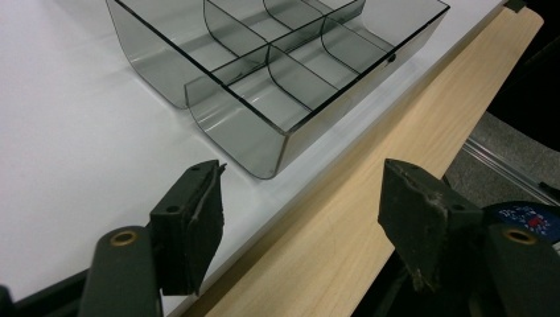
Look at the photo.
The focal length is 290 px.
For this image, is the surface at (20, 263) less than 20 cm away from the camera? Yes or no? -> yes
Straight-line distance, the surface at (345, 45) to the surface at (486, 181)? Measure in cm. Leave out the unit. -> 99.3
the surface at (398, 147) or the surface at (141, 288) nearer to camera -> surface at (141, 288)
